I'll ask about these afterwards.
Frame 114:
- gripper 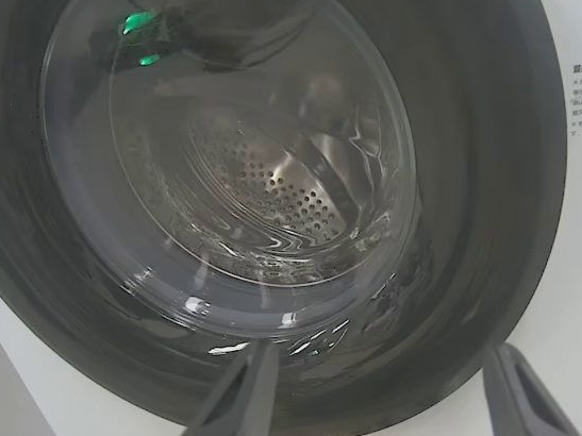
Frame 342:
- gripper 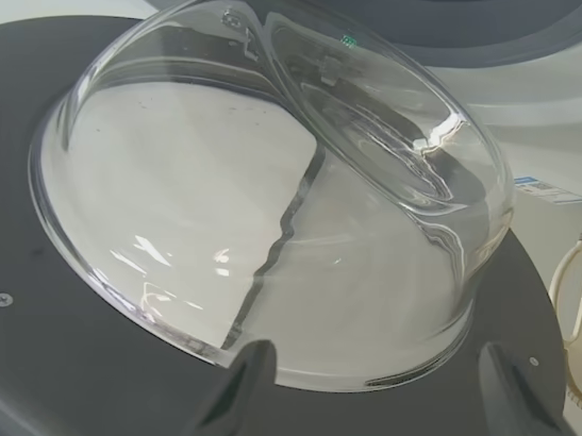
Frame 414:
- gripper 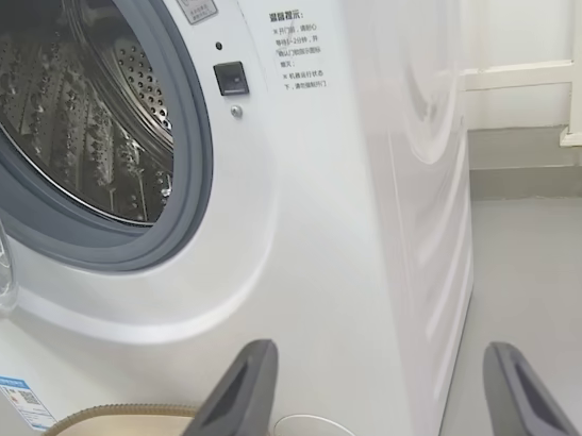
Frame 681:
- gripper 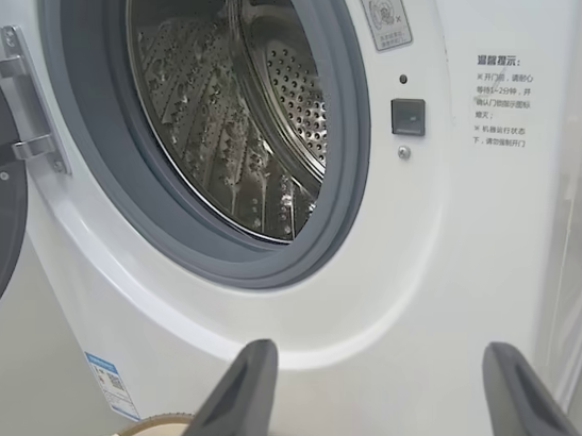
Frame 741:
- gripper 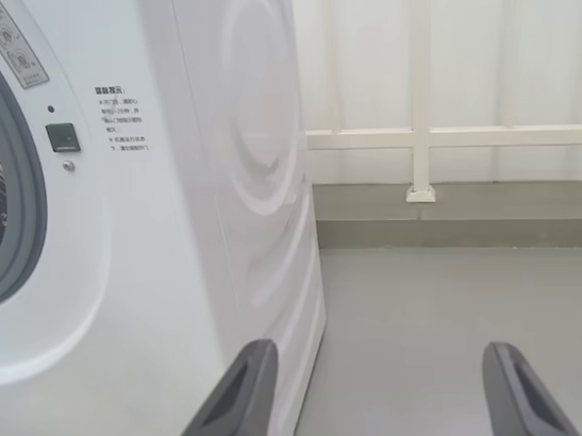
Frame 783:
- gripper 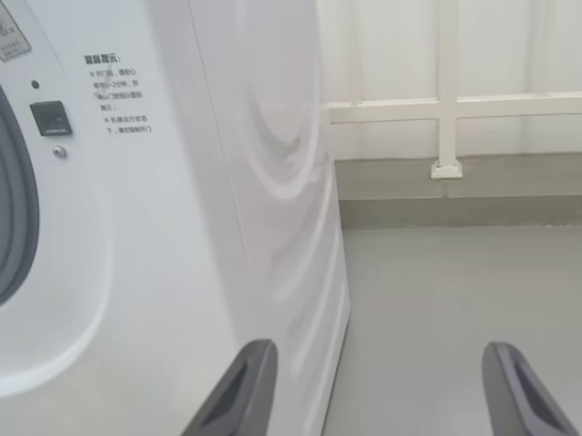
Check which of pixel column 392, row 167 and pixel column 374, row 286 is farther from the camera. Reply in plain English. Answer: That's pixel column 392, row 167.
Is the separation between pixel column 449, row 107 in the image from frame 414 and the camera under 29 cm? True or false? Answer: false
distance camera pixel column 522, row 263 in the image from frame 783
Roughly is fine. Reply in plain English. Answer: Its depth is about 99 cm.
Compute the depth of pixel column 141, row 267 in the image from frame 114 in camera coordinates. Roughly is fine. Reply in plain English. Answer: Estimated at 50 cm.
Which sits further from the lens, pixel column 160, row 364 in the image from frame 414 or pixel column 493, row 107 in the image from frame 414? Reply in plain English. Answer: Pixel column 493, row 107 in the image from frame 414, it's more distant.
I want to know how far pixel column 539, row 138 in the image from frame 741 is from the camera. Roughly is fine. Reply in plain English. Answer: Roughly 122 cm.
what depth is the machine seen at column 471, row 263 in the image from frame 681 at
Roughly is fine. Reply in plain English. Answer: About 32 cm.
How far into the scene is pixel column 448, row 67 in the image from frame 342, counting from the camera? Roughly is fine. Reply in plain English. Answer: Looks like 47 cm.
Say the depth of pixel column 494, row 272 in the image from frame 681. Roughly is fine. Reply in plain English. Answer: Around 31 cm.
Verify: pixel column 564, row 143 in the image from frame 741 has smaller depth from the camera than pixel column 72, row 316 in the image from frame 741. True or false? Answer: false
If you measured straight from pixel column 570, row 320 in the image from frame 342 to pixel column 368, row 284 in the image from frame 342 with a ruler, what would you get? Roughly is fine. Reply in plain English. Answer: Close to 35 cm.
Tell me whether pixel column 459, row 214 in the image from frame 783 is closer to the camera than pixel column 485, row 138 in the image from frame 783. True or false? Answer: true
